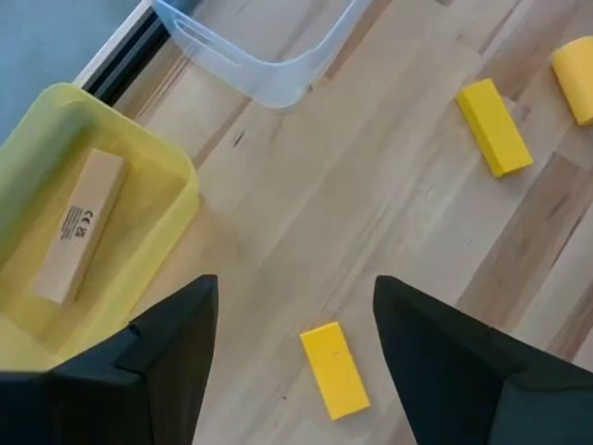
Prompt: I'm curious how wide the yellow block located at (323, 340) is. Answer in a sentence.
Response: The true width of the yellow block located at (323, 340) is 3.0 centimeters.

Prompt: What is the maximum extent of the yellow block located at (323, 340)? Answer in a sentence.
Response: Taking its longest dimension, the yellow block located at (323, 340) measures about 6.2 centimeters.

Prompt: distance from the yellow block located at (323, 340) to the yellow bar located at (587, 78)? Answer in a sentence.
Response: Between the yellow block located at (323, 340) and the yellow bar located at (587, 78), the distance is 27.7 centimeters.

